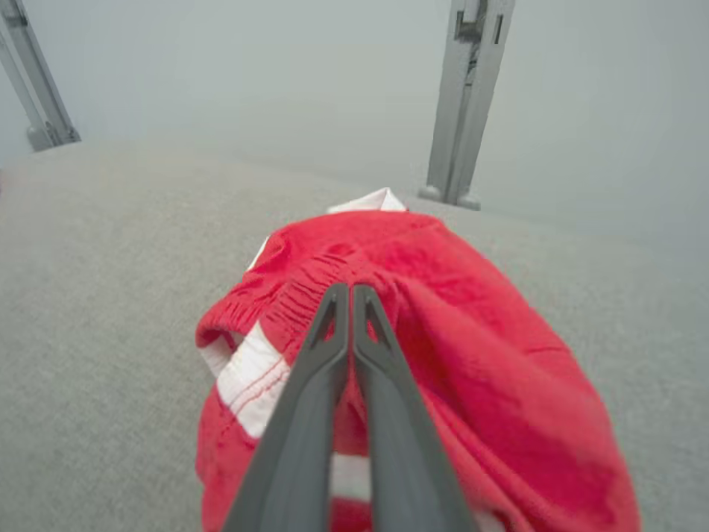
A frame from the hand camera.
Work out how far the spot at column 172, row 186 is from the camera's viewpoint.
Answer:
0.367 m
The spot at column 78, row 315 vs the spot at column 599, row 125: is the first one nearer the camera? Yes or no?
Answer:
yes
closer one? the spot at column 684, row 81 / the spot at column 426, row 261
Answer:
the spot at column 426, row 261
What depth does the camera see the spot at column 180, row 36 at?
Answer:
0.662 m
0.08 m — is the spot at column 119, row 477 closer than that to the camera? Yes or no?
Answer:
no
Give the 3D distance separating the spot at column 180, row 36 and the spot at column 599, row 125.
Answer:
0.717 m
